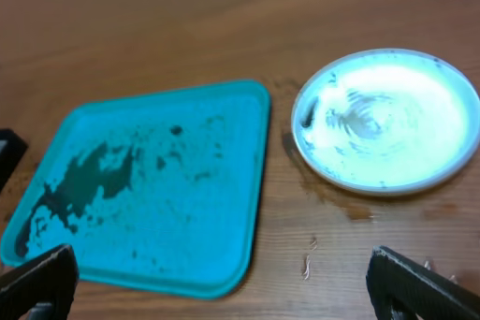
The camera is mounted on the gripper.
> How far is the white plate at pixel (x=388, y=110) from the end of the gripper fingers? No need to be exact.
34 cm
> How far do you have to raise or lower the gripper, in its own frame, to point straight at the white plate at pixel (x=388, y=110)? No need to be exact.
down by 3 cm
